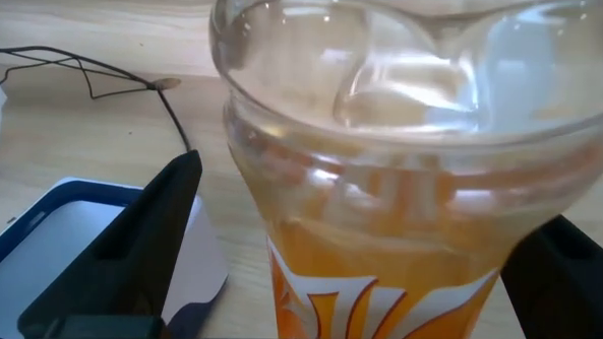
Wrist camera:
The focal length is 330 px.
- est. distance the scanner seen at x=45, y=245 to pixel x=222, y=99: 30 cm
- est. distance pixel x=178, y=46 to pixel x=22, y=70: 30 cm
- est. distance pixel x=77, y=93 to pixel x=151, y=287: 51 cm
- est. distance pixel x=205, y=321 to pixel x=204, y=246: 5 cm
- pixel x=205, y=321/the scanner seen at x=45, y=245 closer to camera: the scanner seen at x=45, y=245
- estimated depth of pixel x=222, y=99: 43 cm
